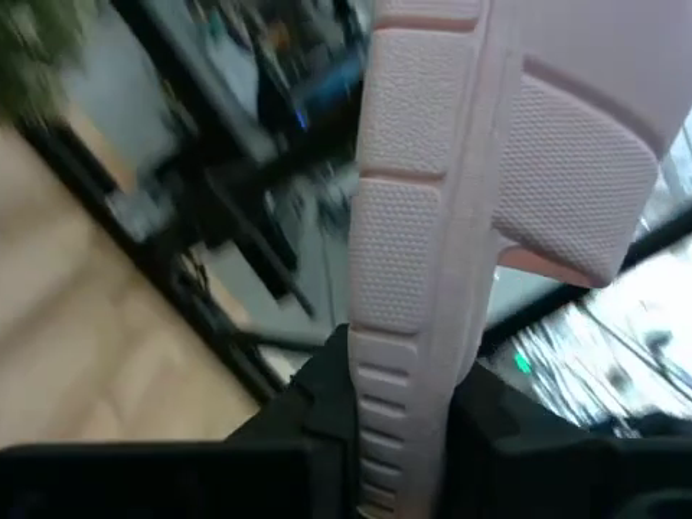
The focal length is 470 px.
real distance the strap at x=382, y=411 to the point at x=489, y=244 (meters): 0.03
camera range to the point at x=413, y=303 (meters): 0.07
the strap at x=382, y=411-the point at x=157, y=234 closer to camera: strap at x=382, y=411
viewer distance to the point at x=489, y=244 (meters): 0.07
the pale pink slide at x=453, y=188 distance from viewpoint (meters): 0.07
